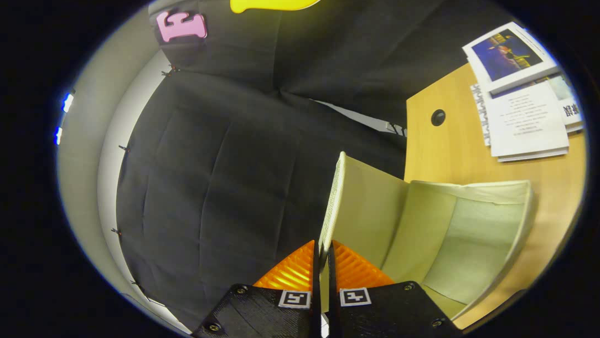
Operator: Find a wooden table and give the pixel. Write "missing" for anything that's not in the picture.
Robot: (450, 150)
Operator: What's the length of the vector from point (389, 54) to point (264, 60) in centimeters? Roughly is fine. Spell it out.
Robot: Fifty centimetres
